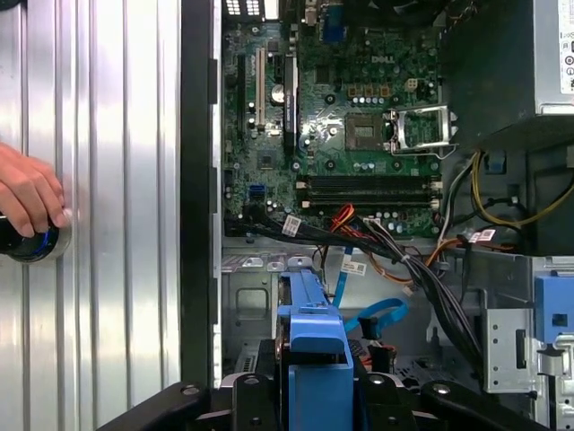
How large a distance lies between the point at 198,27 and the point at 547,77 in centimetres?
25.9

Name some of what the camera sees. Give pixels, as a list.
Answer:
- blue flat cable (395,311)

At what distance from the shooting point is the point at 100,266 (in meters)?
0.413

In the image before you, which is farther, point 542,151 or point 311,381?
point 542,151

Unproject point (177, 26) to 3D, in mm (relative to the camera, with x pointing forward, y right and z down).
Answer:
(421, -128, -230)

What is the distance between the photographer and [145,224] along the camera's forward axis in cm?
41.5

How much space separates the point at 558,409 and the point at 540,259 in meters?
0.109

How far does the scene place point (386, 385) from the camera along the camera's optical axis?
0.354 ft

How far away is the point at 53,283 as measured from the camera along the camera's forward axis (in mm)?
411

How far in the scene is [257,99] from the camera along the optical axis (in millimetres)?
386

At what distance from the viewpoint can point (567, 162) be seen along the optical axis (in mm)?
355

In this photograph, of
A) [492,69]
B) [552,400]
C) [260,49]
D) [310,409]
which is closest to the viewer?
[310,409]

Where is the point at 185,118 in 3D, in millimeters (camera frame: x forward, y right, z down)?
(241, -68, -69)

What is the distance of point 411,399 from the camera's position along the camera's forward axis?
0.359 ft

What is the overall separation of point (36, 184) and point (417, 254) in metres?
0.415

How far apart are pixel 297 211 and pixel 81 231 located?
253 mm

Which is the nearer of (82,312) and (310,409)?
(310,409)

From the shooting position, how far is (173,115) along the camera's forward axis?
41.8 centimetres
